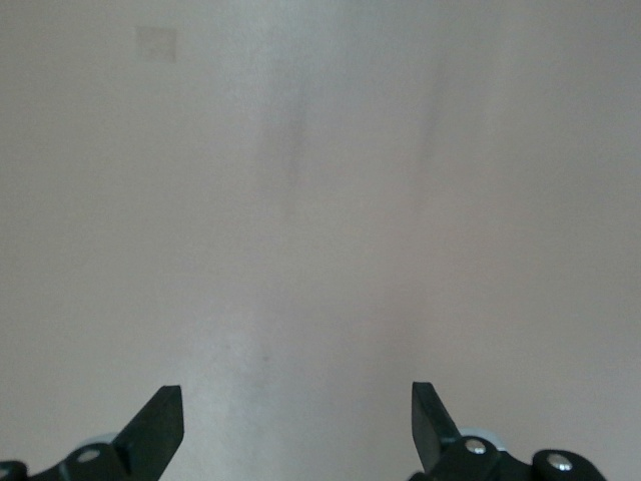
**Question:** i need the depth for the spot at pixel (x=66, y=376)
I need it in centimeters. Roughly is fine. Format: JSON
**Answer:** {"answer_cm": 31}

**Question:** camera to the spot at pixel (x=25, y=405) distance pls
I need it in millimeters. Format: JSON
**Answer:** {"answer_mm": 310}

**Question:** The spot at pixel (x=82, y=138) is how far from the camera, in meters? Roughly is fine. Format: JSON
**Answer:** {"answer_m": 0.28}

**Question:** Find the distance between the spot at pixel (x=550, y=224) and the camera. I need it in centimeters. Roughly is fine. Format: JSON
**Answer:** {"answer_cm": 31}

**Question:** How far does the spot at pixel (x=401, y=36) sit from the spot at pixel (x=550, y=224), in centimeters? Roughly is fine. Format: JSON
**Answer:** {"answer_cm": 19}

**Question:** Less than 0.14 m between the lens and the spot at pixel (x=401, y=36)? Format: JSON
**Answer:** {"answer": false}

